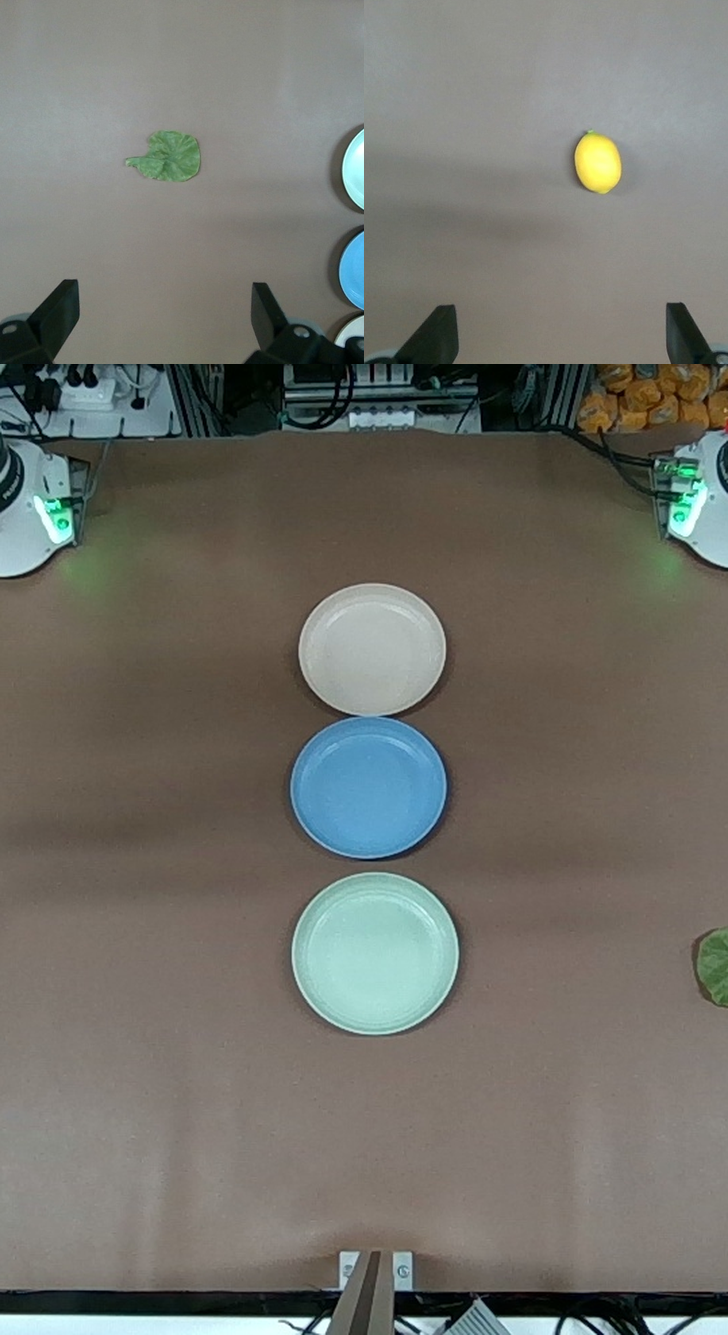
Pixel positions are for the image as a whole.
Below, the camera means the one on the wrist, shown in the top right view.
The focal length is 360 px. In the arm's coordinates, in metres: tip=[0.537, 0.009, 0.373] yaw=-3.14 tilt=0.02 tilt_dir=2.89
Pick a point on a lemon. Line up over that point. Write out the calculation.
Lemon: at (599, 164)
Where the gripper would land: (572, 189)
Error right in the picture ≈ 0.037 m
Error up in the picture ≈ 0.040 m
Picture right, in the arm's axes = (cos(yaw), sin(yaw)) = (cos(-3.14), sin(-3.14)) = (-1.000, -0.002)
Picture up, in the arm's axes = (-sin(yaw), cos(yaw)) = (0.002, -1.000)
Move = error right * picture right + error up * picture up = 0.037 * (-1.000, -0.002) + 0.040 * (0.002, -1.000) = (-0.037, -0.040) m
Goal = tip + move = (0.537, 0.009) + (-0.037, -0.040) = (0.500, -0.031) m
Distance to move = sqrt((-0.037)^2 + (-0.040)^2) = 0.054 m
Lined up before the move (within 0.02 m)? 0.054 >= 0.02, so no
